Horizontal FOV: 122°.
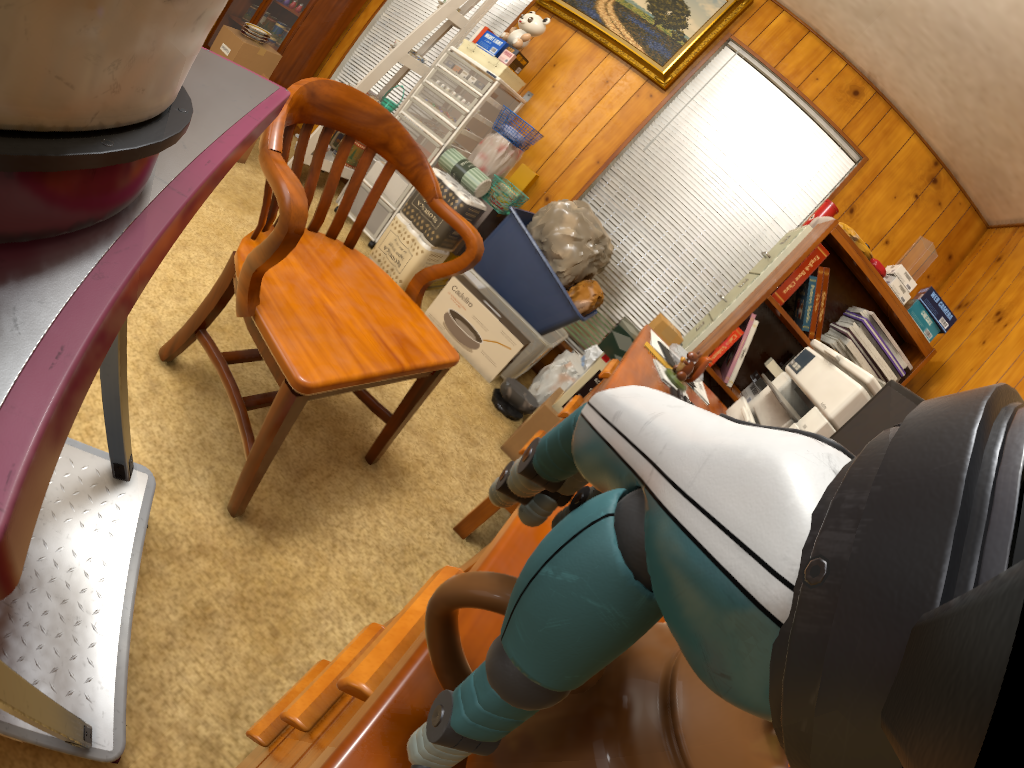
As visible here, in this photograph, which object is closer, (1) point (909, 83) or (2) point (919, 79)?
(2) point (919, 79)

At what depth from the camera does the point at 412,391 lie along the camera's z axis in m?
1.218

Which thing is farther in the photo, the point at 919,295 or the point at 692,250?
the point at 692,250

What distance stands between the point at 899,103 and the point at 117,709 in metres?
3.304

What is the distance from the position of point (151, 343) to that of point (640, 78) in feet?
7.907

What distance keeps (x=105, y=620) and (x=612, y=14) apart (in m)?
2.991

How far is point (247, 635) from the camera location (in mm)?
762

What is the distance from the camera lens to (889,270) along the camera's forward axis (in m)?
1.332

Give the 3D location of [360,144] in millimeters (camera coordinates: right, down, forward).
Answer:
(-824, -1303, 2313)

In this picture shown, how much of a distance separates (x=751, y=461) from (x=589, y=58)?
2.708 m

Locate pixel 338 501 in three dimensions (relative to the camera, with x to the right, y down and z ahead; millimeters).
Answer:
(-452, 306, 1176)

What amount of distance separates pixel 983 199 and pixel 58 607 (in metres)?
3.434

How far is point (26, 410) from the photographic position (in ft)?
0.248

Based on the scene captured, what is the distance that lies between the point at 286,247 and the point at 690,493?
75.7 centimetres

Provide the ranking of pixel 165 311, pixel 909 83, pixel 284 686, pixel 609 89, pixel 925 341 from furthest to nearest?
pixel 609 89 > pixel 909 83 > pixel 925 341 > pixel 165 311 > pixel 284 686

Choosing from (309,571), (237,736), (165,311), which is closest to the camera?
(237,736)

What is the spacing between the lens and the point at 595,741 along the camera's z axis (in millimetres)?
124

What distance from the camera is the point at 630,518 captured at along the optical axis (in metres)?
0.085

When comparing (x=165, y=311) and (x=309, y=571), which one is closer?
(x=309, y=571)

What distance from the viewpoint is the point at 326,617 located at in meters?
0.916

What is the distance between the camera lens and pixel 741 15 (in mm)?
1776

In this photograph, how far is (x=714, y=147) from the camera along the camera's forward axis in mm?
2067

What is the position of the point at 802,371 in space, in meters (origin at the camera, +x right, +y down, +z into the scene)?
(0.763, -0.033, 1.109)
